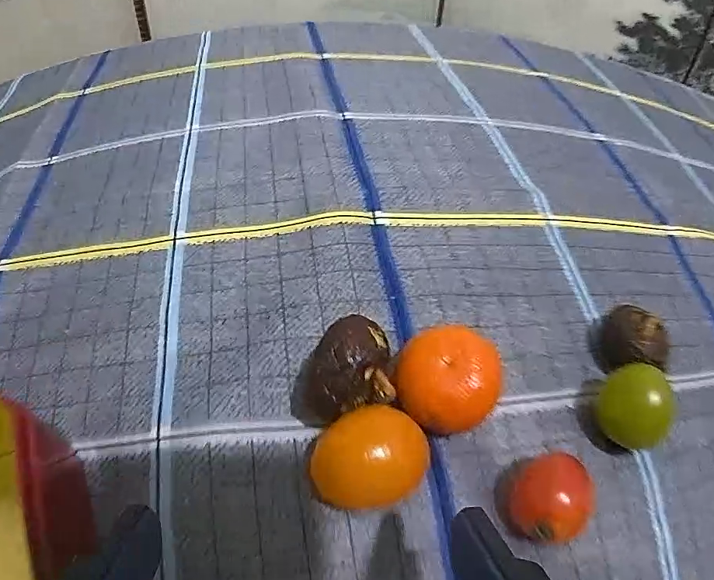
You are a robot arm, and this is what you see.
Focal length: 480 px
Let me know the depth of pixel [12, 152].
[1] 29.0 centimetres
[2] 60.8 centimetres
1
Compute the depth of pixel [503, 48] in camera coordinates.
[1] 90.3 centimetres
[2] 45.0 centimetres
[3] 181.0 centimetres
2
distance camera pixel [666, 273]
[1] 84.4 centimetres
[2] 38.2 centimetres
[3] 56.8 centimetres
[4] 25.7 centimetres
4
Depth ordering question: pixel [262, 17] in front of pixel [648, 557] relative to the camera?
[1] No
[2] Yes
1
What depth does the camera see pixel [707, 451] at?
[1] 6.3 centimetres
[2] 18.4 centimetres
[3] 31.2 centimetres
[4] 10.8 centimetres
2
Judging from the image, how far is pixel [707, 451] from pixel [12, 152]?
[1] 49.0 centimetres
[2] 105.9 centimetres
1
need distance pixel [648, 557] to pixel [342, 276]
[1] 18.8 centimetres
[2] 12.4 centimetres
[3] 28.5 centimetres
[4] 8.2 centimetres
1
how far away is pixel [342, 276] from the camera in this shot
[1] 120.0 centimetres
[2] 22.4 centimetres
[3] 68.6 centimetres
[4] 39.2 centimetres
2
